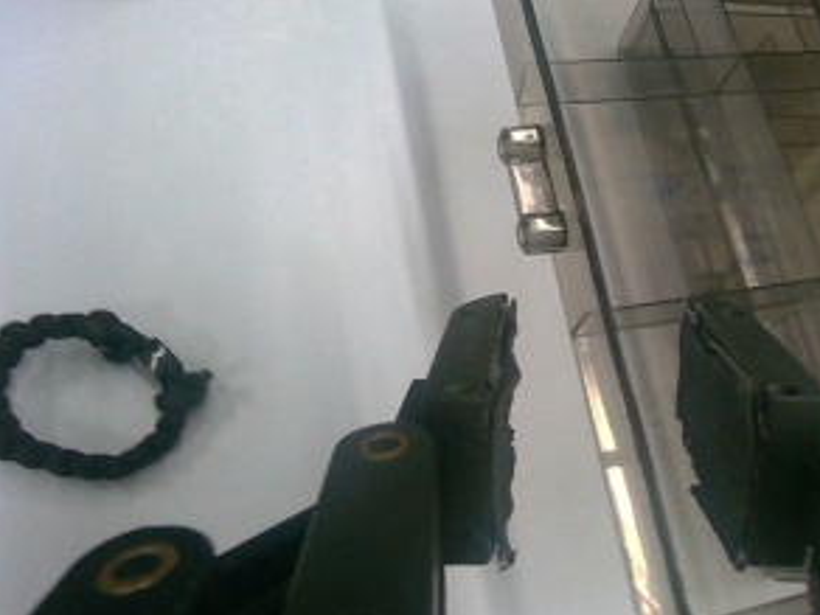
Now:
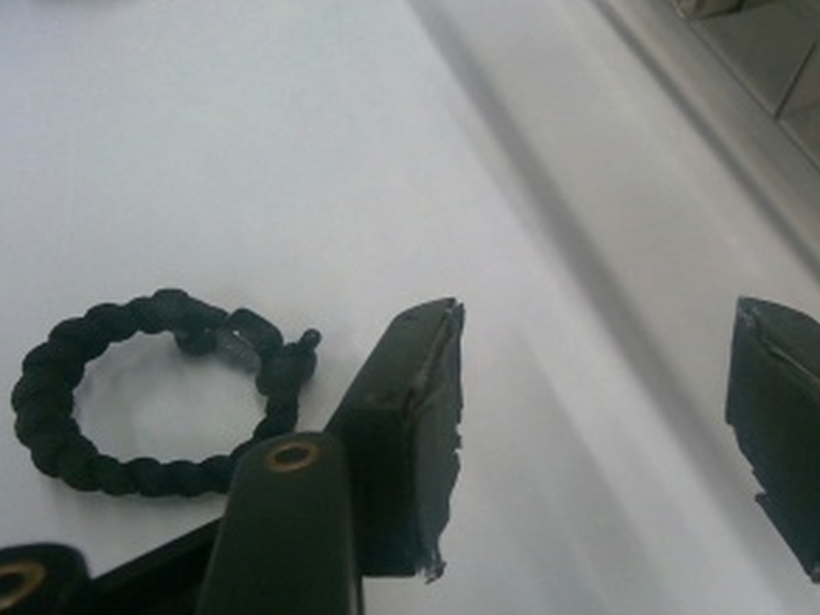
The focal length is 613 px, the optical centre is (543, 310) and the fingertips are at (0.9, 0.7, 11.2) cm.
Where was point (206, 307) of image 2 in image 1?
[129, 330]
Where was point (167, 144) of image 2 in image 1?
[138, 157]
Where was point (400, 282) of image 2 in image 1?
[297, 329]
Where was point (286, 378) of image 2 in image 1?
[178, 404]
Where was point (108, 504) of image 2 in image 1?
[21, 474]
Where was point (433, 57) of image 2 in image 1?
[394, 116]
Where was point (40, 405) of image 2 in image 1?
out of view
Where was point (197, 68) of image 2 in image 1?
[184, 81]
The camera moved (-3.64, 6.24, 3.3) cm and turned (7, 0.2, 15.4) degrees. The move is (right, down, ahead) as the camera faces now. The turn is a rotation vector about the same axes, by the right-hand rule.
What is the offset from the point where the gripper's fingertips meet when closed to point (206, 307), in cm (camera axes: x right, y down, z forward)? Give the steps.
In image 1: (129, 330)
Lens distortion: small
Without the rotation = (129, 330) rotated by (-7, -0.2, -15.4) degrees = (147, 518)
Parallax in y = 518 − 307 = 211 px
Pixels from centre = 518 − 310 = 208 px
Depth = (focal length × move down − pixels from centre × move ahead) ÷ parallax = (613 × 6.24 − 208 × 3.3) ÷ 211 = (3825.12 − 686.4) ÷ 211 = 3138.72 ÷ 211 = 14.9 cm
Right of the camera = (x − centre x) × depth ÷ focal length = (206 − 543) × 14.9 ÷ 613 = -8.2 cm
Down from the camera = (y − centre y) × depth ÷ focal length = (307 − 310) × 14.9 ÷ 613 = -0.1 cm
From the fingertips = (right, down, depth) − fingertips = (-8.2, -0.1, 14.9) − (0.9, 0.7, 11.2) = (-9.1, -0.8, 3.7) cm
If I closed now, would that point be between the fingertips? no
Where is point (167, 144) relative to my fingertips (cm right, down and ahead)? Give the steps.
In image 1: (138, 157)
Lens distortion: small
Without the rotation = (138, 157) rotated by (-7, -0.2, -15.4) degrees = (124, 345)
Parallax in y = 345 − 144 = 201 px
Pixels from centre = 345 − 310 = 35 px
Depth = (focal length × move down − pixels from centre × move ahead) ÷ parallax = (613 × 6.24 − 35 × 3.3) ÷ 201 = (3825.12 − 115.5) ÷ 201 = 3709.62 ÷ 201 = 18.5 cm
Right of the camera ≈ -11.5 cm
Down from the camera ≈ -5.1 cm
From the fingertips = (right, down, depth) − fingertips = (-11.5, -5.1, 18.5) − (0.9, 0.7, 11.2) = (-12.4, -5.8, 7.3) cm
If I closed now, would that point be between the fingertips? no
